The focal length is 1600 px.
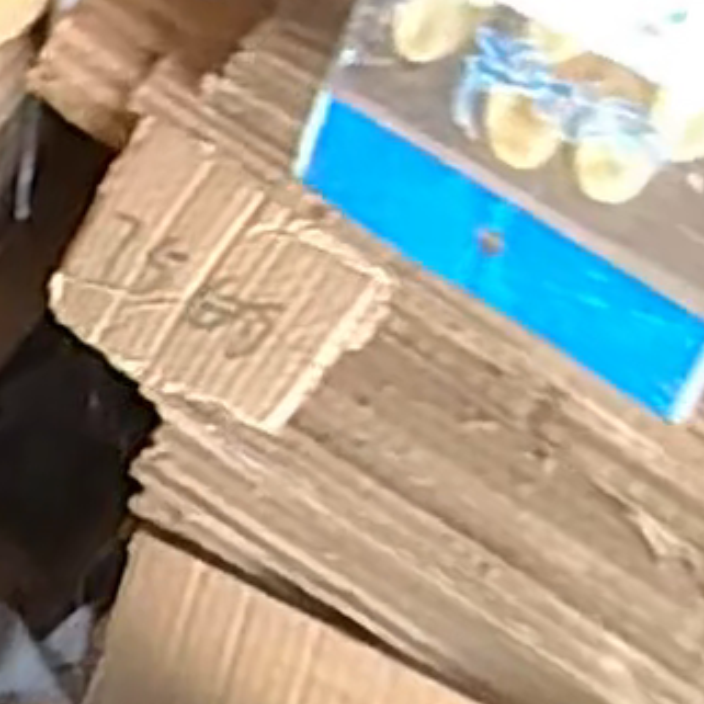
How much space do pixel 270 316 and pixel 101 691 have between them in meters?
0.166

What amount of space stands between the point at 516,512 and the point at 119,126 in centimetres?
20.9

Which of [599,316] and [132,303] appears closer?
[599,316]

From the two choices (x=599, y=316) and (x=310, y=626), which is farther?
(x=310, y=626)

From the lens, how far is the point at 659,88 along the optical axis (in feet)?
1.375

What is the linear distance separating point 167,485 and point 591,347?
0.215 m

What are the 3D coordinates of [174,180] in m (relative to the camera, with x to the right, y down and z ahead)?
(-0.065, -0.063, 0.581)

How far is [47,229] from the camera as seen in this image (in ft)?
2.438

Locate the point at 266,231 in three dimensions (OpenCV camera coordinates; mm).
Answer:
(-31, -44, 579)

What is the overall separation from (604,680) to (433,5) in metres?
0.231

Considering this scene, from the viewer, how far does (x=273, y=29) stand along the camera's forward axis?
21.27 inches

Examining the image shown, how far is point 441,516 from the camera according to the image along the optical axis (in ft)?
1.826

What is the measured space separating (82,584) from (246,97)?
0.273 m

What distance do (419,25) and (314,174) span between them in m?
0.059

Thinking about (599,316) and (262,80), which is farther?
(262,80)

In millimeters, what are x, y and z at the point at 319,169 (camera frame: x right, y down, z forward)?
(-10, -56, 488)

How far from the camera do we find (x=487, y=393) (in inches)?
21.96

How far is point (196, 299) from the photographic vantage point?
0.586m

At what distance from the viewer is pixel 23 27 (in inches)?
25.00

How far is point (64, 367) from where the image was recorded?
0.752 meters

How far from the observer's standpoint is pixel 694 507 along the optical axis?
53.2 centimetres
